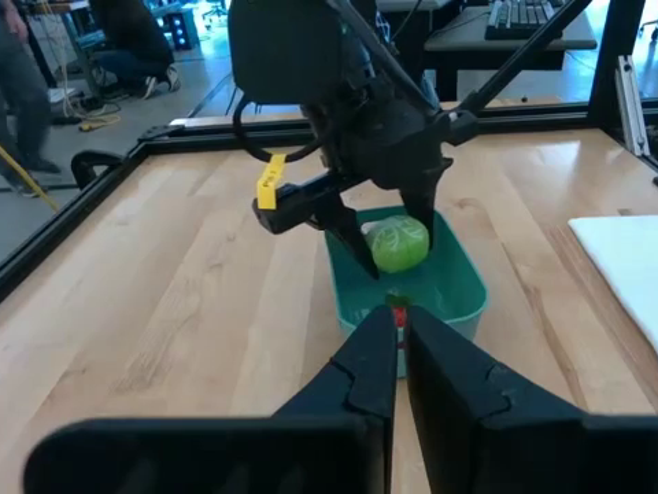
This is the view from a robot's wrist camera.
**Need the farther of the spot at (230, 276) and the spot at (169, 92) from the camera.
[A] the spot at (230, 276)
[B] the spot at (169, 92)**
[B] the spot at (169, 92)

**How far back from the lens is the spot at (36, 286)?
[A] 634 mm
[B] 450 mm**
[B] 450 mm

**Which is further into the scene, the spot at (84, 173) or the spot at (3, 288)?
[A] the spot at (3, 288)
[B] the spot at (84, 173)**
[B] the spot at (84, 173)

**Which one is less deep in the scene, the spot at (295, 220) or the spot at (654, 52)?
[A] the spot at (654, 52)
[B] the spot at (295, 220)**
[B] the spot at (295, 220)

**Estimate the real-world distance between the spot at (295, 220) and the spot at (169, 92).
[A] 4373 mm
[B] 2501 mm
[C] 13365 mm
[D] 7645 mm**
[A] 4373 mm

